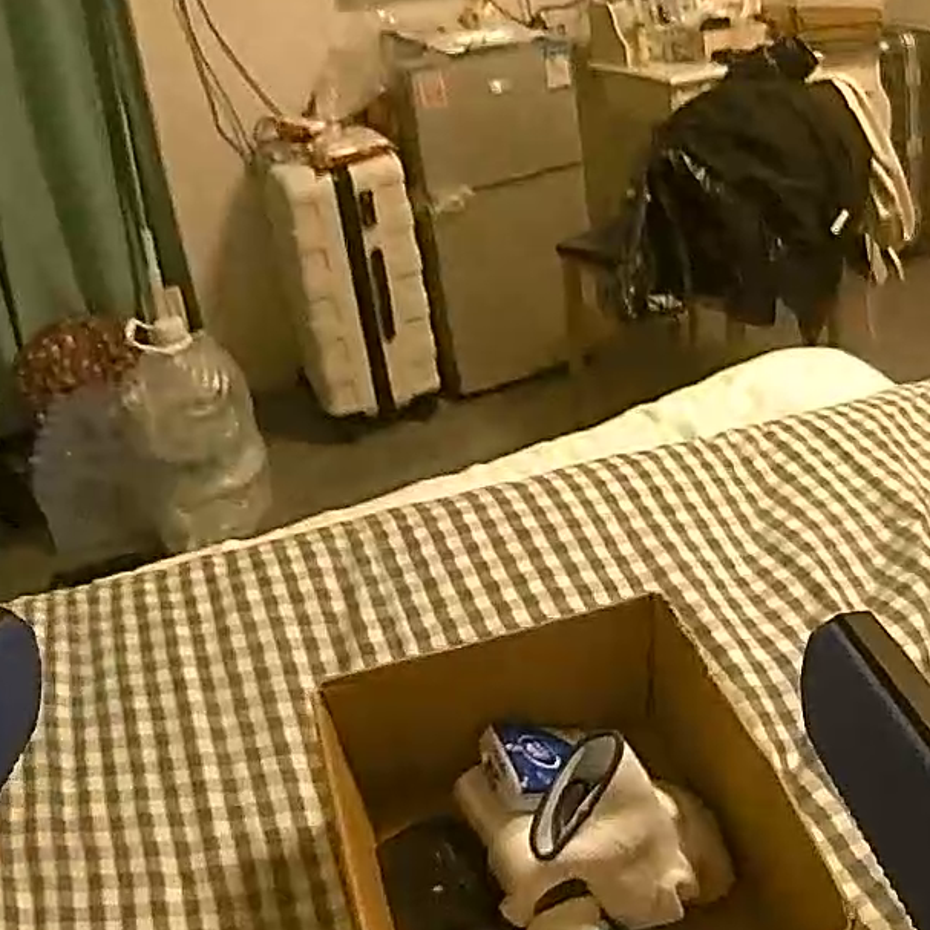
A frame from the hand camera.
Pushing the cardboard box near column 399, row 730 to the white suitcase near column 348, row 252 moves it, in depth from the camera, farther
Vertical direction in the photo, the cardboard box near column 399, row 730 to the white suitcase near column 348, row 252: up.
